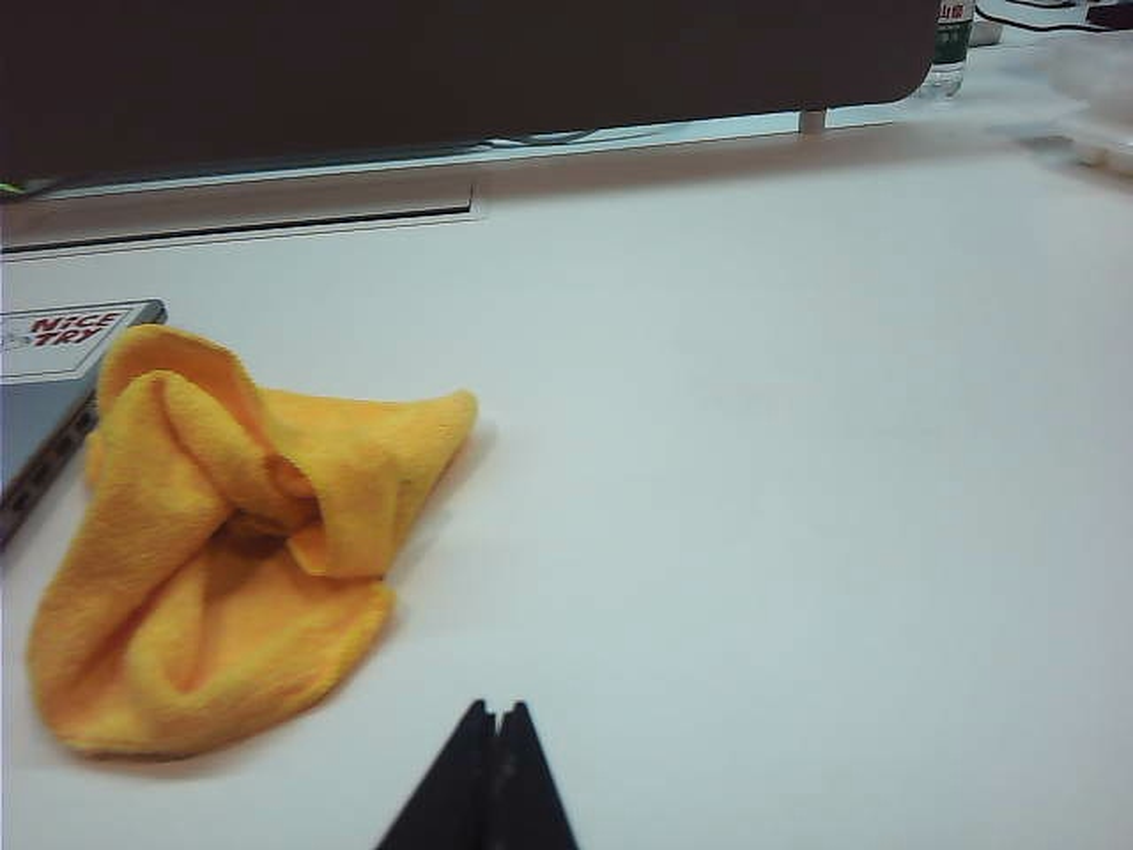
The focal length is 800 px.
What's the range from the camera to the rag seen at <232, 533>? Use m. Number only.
0.306
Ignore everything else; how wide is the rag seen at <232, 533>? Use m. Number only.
0.104
